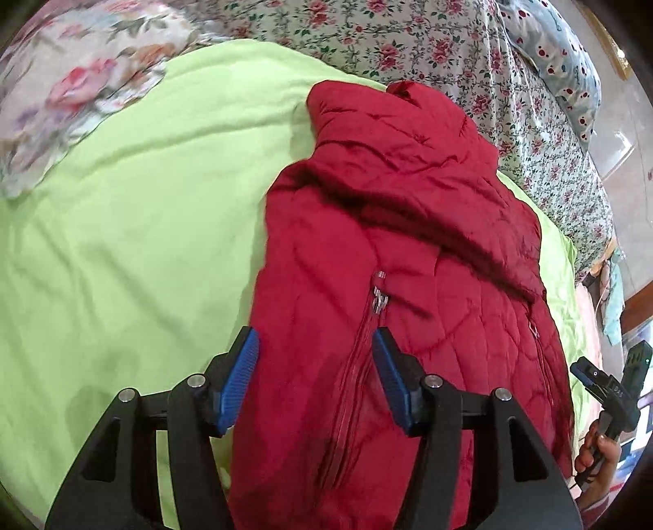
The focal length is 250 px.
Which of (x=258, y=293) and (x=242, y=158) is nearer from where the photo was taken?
(x=258, y=293)

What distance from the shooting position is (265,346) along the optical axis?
0.434 ft

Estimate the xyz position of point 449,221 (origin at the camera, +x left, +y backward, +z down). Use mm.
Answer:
(-126, -209, -42)

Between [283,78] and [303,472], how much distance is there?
1.387ft

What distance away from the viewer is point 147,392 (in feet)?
0.394

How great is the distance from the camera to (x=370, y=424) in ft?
0.432

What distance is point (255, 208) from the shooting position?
21.0cm

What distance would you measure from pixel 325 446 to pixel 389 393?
65 mm

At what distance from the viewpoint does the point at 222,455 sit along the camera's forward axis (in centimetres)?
11.8

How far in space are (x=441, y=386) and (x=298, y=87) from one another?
0.370 m

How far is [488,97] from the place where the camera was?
332 mm

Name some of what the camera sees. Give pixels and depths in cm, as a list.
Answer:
- red quilted jacket (408, 261): 20.8 cm

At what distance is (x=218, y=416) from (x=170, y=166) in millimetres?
219

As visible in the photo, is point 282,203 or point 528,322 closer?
point 282,203

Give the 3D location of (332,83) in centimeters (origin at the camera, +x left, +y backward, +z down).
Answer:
(-2.1, -24.5, -22.2)

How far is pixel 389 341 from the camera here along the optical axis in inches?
3.96

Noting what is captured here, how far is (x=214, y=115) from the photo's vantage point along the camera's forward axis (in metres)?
0.234

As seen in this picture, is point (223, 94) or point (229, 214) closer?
point (229, 214)
